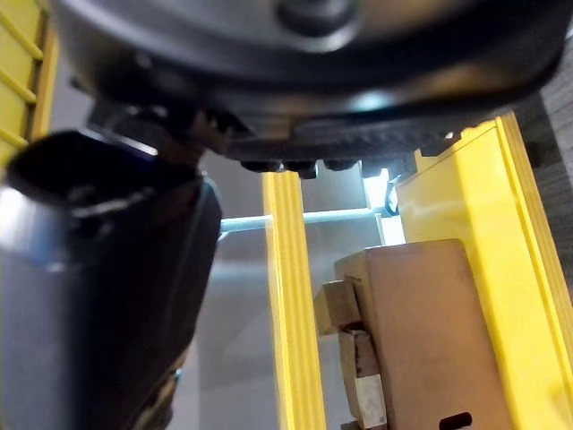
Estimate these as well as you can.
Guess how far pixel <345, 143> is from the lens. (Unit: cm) 6.6
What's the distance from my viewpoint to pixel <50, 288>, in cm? 3.9
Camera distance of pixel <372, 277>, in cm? 65.2
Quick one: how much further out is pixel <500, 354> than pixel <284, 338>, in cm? 23.7
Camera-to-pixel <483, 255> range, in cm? 66.9
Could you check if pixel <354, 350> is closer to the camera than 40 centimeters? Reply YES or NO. NO
